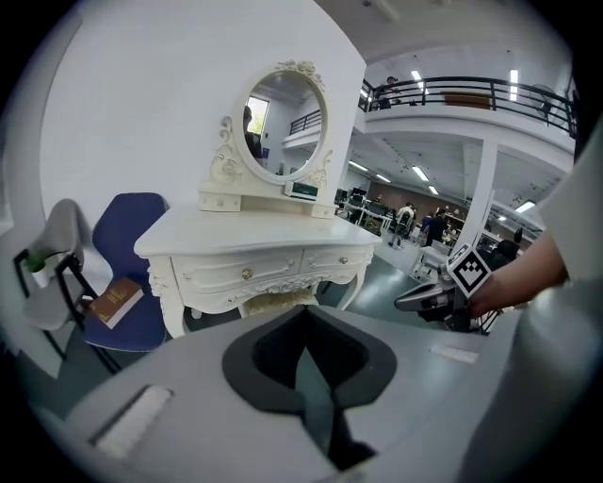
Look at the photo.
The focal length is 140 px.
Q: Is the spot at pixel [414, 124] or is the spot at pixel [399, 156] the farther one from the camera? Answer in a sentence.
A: The spot at pixel [399, 156] is the more distant one.
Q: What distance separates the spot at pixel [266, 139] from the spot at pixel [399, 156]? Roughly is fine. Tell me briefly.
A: Just about 15 feet.
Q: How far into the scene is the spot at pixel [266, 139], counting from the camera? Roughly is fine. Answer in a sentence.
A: I'd estimate 2 feet.
